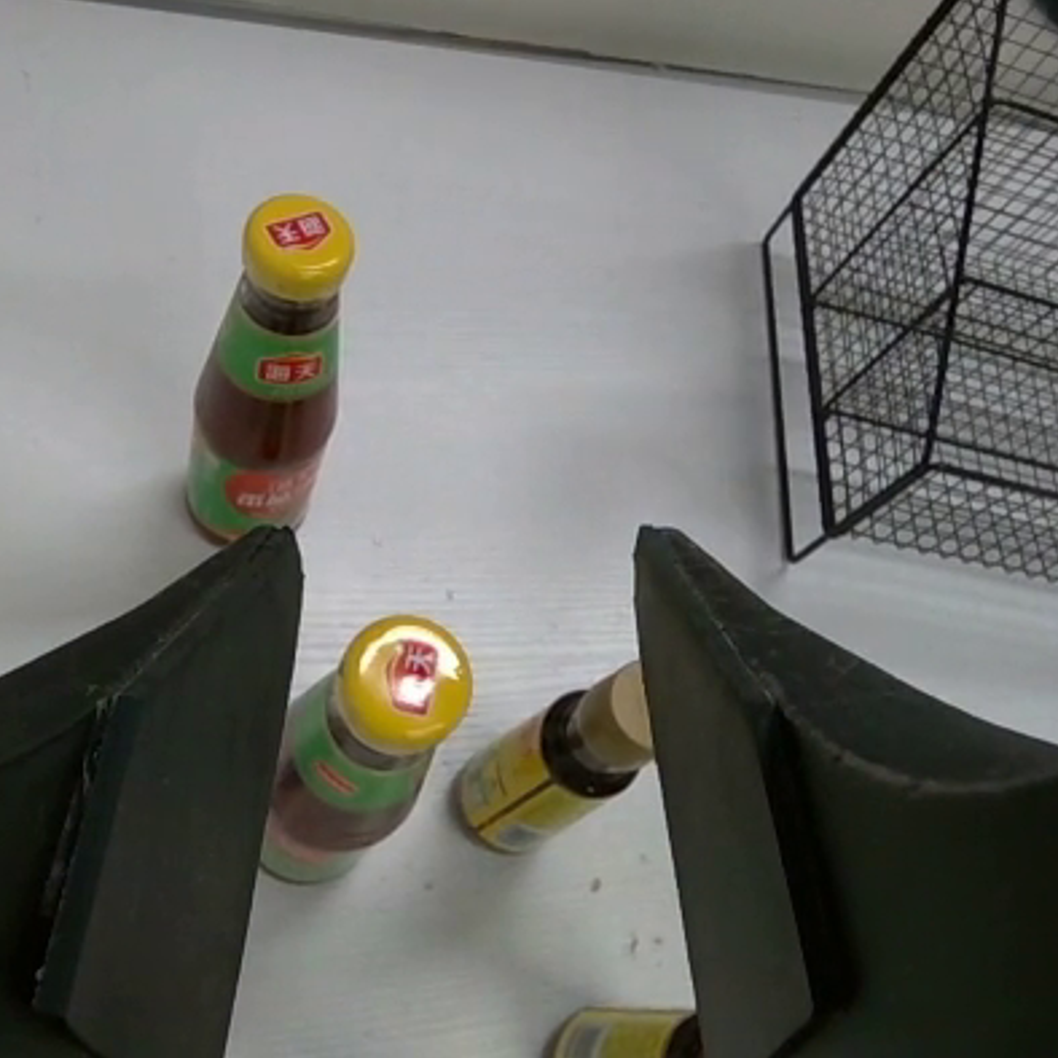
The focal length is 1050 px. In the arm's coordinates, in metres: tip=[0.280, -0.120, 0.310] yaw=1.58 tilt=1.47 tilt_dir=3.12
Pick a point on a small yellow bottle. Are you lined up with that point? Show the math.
Small yellow bottle: at (573, 753)
Where the gripper would land, going straight down: (255, 894)
Gap right in the image ≈ 0.086 m
Gap up in the image ≈ 0.029 m
Image right, in the arm's axes = (cos(yaw), sin(yaw)) = (cos(1.58), sin(1.58)) = (-0.009, 1.000)
Image up, in the arm's axes = (-sin(yaw), cos(yaw)) = (-1.000, -0.009)
Move = gap right * image right + gap up * image up = 0.086 * (-0.009, 1.000) + 0.029 * (-1.000, -0.009) = (-0.030, 0.086) m
Goal = tip + move = (0.280, -0.120) + (-0.030, 0.086) = (0.250, -0.034) m
Length of the move = sqrt((-0.030)^2 + 0.086^2) = 0.091 m
Lined up (within 0.02 m)? 0.091 >= 0.02, so no
